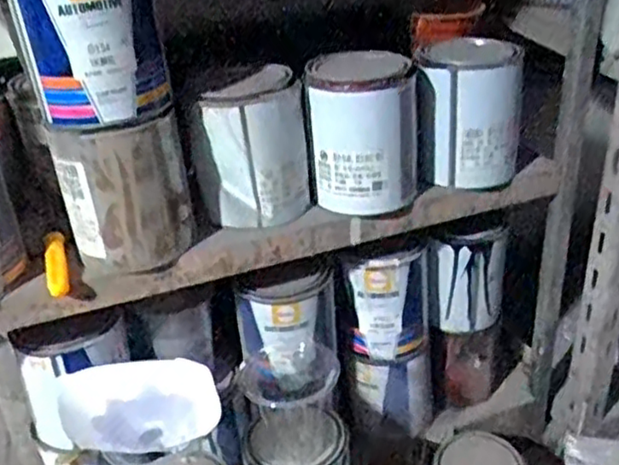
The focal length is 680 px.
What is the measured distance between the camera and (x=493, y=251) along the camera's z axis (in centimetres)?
76.7

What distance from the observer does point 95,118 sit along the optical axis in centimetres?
53.7

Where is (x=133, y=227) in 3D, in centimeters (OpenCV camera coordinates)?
(-14.9, -0.4, 58.3)

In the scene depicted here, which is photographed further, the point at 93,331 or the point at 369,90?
the point at 93,331

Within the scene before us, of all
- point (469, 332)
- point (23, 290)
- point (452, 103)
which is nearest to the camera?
point (23, 290)

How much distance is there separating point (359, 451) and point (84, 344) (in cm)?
38.1

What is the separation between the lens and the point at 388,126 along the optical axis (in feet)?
2.013

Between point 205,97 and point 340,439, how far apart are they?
14.28 inches

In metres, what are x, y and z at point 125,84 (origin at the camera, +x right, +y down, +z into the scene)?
(-0.142, -0.115, 0.534)

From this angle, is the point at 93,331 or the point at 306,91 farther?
the point at 93,331

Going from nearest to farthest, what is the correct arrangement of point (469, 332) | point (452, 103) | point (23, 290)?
point (23, 290)
point (452, 103)
point (469, 332)

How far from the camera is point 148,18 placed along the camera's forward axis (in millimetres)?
539

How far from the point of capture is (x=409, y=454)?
2.783 ft

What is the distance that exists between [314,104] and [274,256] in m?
0.145

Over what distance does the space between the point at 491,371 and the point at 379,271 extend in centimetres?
26.1

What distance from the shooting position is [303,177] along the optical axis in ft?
2.188

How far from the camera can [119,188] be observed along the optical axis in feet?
1.848

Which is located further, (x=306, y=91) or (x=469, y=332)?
(x=469, y=332)

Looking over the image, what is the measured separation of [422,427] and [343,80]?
0.455 m

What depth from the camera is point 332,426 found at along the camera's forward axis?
70.6cm

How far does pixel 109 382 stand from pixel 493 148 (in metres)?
0.424

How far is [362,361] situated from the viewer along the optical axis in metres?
0.799

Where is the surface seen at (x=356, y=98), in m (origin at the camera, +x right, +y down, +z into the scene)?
(0.041, -0.116, 0.591)
